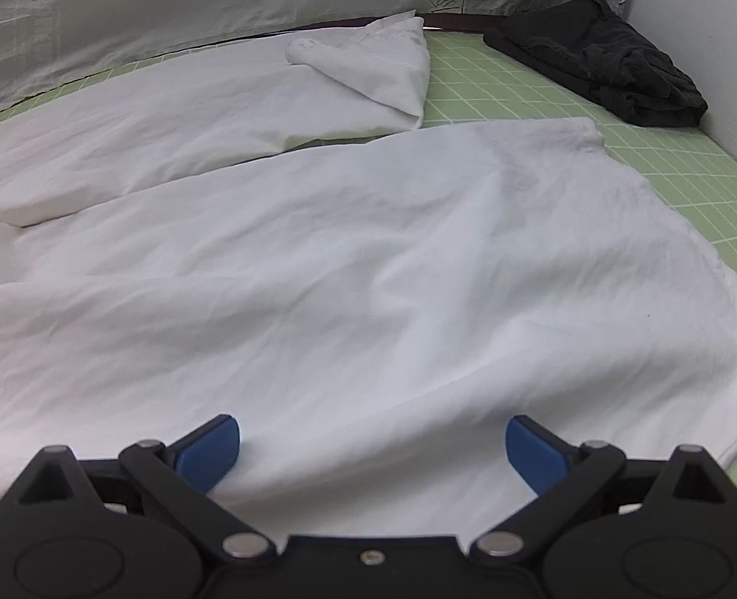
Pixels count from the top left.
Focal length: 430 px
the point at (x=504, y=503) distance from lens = 13.9 cm
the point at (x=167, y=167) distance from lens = 26.5 cm
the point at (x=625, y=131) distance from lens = 38.5 cm
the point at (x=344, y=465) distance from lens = 13.8 cm
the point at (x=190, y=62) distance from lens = 43.2 cm
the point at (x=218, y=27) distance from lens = 49.3 cm
